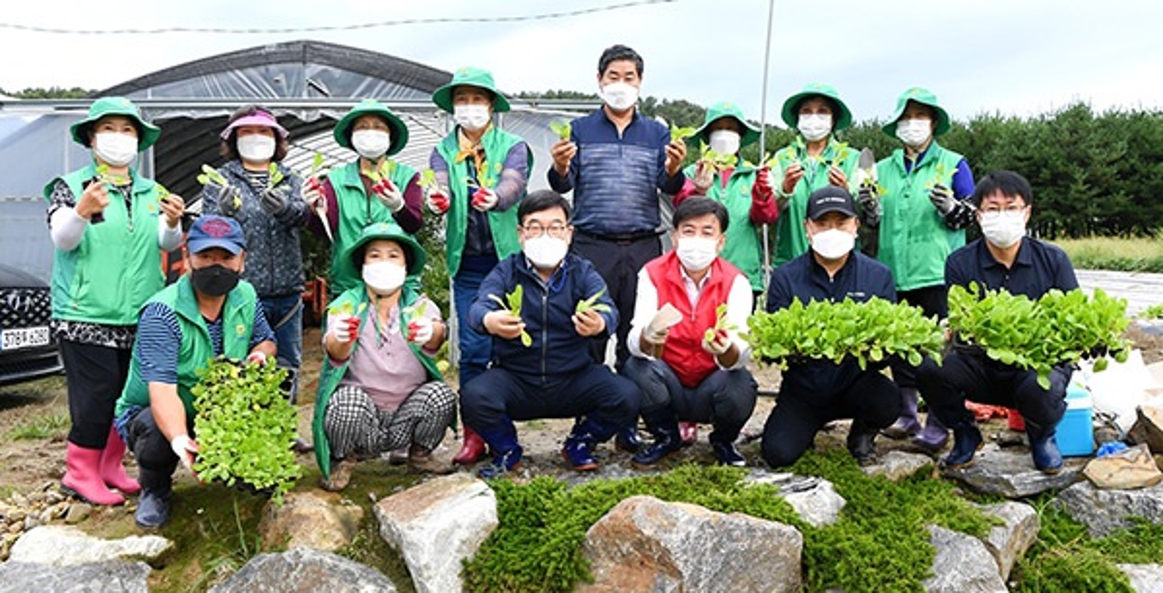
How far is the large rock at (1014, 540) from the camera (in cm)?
386.9
